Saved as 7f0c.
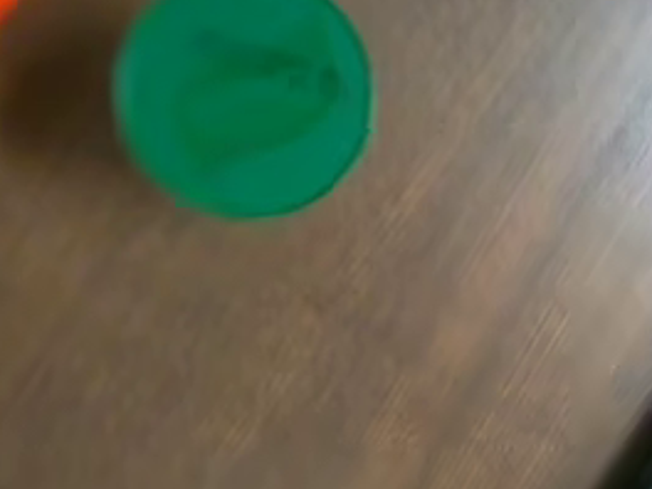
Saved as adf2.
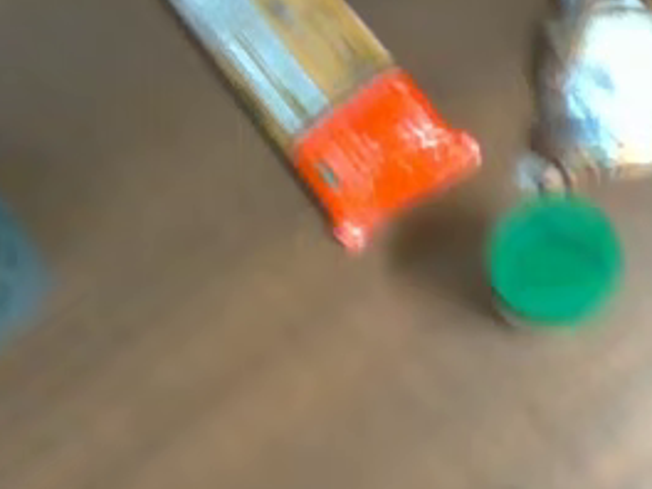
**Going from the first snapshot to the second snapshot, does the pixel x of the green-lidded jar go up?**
yes

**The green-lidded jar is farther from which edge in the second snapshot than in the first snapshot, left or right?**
left

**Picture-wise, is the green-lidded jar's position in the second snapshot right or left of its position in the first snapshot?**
right

